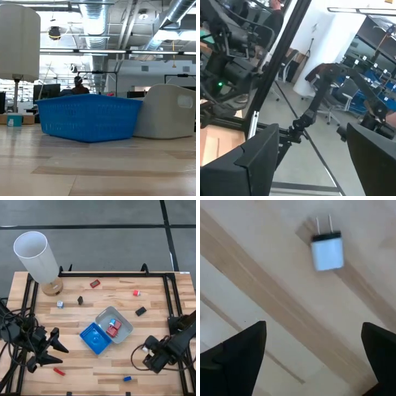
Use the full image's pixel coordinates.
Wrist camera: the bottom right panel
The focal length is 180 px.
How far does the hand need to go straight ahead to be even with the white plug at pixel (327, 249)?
7.9 cm.

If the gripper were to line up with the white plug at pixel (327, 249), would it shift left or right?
Right.

